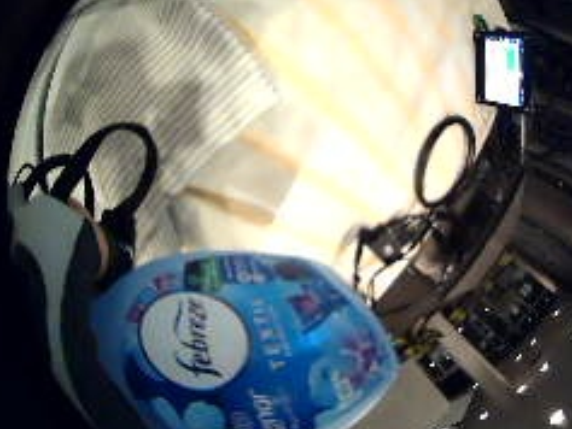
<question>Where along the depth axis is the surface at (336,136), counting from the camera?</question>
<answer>0.161 meters</answer>
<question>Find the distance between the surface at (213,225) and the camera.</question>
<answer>0.184 meters</answer>
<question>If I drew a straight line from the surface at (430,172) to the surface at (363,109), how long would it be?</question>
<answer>0.158 meters</answer>
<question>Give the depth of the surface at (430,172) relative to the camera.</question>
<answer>0.214 meters</answer>
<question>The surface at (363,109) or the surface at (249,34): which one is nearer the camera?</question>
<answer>the surface at (249,34)</answer>
